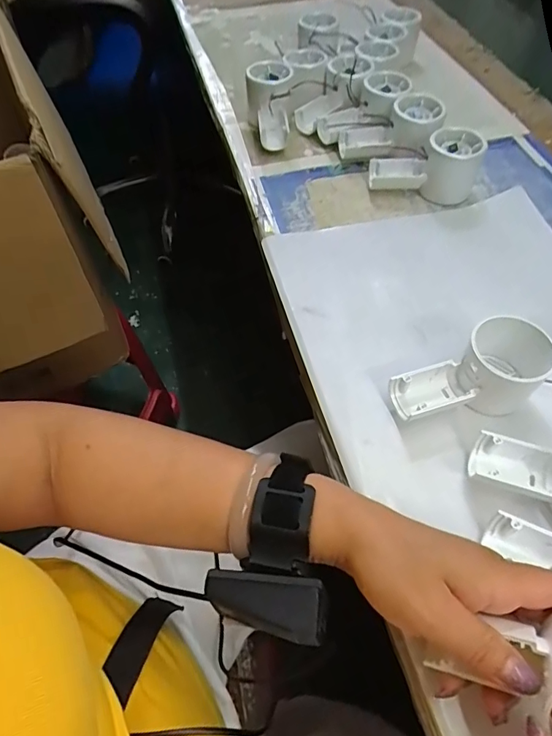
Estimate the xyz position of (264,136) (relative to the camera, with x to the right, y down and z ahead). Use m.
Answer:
(-0.014, -0.277, 0.553)

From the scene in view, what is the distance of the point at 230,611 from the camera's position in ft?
0.892

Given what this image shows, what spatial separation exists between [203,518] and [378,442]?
14.0cm

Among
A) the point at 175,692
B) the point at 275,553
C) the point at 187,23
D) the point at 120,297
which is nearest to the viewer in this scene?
the point at 275,553

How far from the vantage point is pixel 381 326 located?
1.333ft

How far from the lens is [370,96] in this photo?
1.791 feet

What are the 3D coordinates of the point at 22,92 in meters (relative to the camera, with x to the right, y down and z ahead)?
(-0.261, -0.283, 0.475)

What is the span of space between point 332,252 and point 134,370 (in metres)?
0.824

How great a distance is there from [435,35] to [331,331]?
628 millimetres

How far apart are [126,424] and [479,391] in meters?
0.256

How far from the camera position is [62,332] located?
1.711 ft

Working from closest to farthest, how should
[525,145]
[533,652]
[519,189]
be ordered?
1. [533,652]
2. [519,189]
3. [525,145]

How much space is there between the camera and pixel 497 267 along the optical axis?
44.9 centimetres

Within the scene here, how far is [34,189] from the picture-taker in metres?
0.401

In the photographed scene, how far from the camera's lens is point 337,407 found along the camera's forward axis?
1.209 ft

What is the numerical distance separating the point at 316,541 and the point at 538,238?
1.285ft

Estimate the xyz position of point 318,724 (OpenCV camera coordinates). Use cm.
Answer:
(5.7, 47.6, 61.6)

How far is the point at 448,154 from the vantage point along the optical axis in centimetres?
48.1

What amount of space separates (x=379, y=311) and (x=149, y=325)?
1.073 m

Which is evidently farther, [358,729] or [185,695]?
[358,729]

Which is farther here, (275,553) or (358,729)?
(358,729)

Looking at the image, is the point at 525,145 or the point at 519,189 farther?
the point at 525,145

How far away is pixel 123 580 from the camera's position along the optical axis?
392mm
